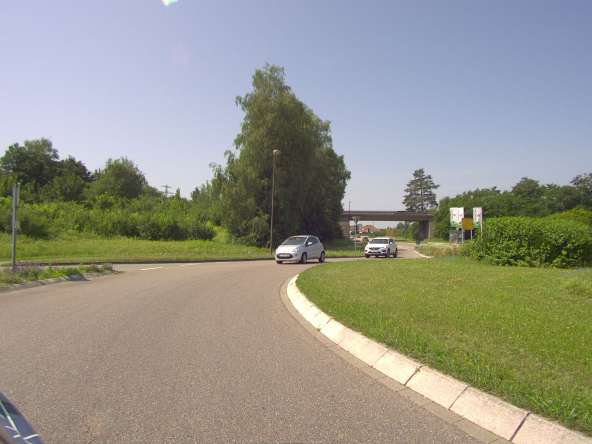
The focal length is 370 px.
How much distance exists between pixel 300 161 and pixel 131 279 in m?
29.3

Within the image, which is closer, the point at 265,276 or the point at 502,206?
the point at 265,276

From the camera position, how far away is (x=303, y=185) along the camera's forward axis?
4021 centimetres

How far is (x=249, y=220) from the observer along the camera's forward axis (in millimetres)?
37699

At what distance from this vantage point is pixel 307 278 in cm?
972

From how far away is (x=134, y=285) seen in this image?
10360 millimetres

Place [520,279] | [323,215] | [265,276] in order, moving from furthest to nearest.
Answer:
[323,215], [265,276], [520,279]

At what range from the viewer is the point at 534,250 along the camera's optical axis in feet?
40.4

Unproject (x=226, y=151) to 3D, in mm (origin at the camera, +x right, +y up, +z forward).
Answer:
(-7563, 7461, 40341)

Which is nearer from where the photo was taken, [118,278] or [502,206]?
[118,278]

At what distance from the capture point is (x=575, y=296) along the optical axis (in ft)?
20.3

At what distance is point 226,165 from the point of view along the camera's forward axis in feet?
131

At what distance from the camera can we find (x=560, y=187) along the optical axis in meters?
79.5

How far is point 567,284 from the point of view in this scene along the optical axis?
282 inches

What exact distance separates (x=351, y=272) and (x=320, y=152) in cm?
3487

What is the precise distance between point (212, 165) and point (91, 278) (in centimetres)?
2731

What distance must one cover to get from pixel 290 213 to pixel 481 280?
31711mm

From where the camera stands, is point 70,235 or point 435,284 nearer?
point 435,284

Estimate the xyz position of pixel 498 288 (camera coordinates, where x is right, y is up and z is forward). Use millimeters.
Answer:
(3861, -1236, 7090)

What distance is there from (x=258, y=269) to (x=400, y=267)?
546 centimetres

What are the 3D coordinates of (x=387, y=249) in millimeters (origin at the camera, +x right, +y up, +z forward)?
(7161, -2087, 28840)

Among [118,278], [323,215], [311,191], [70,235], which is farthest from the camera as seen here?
[323,215]

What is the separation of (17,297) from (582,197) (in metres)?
96.3
